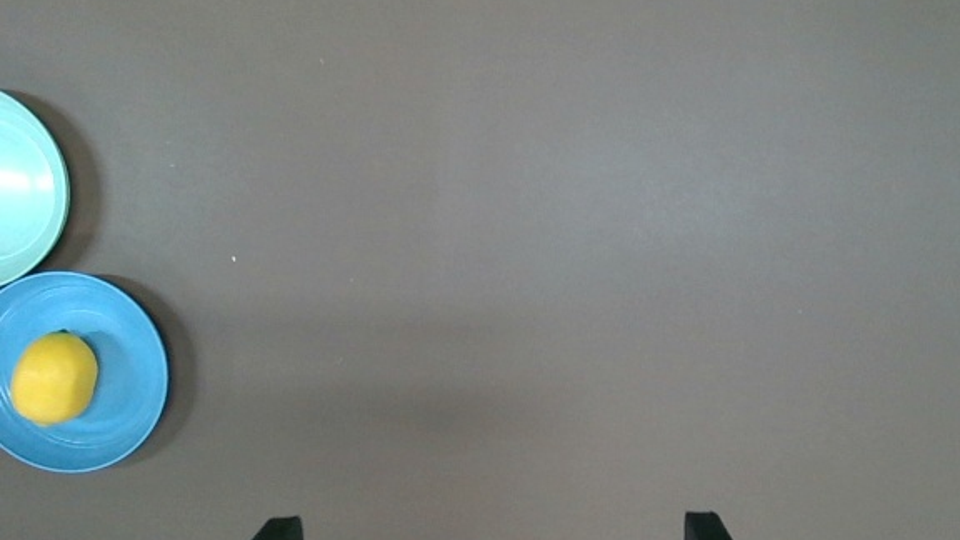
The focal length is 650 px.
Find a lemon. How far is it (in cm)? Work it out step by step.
Location: (54, 380)
Opposite edges: (34, 422), (76, 337)
Size in pixels = √((76 − 34)² + (422 − 337)²) = 95 px
Real size ≈ 8.4 cm
Distance = focal length × real size ÷ size in pixels = 650 × 8.4 ÷ 95 = 57.5 cm
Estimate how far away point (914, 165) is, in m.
0.61
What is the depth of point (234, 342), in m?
0.64
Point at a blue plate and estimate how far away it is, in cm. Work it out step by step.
Location: (42, 304)
Opposite edges: (84, 275), (84, 470)
Size in pixels = 470 − 275 = 195 px
Real size ≈ 19.1 cm
Distance = focal length × real size ÷ size in pixels = 650 × 19.1 ÷ 195 = 63.7 cm
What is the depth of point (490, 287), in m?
0.63
